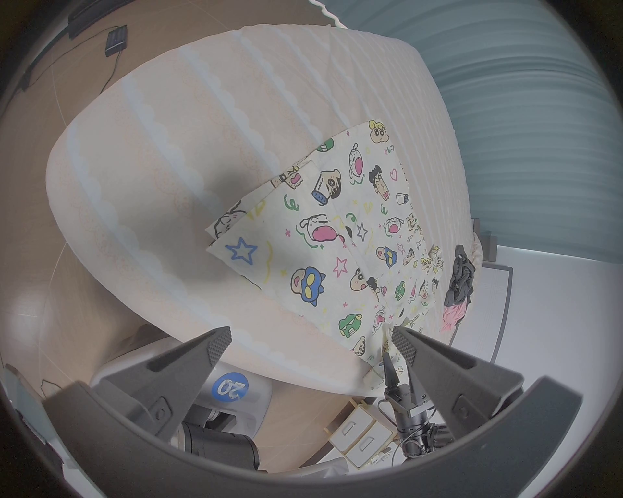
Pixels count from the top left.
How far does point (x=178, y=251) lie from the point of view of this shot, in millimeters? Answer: Around 124 mm
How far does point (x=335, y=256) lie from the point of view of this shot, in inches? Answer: Around 8.0 in
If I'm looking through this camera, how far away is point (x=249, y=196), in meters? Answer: Around 0.149 m
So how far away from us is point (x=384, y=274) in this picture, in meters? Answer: Around 0.291 m
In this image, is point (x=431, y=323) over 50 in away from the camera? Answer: No
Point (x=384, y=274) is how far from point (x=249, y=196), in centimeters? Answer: Around 25.7 cm
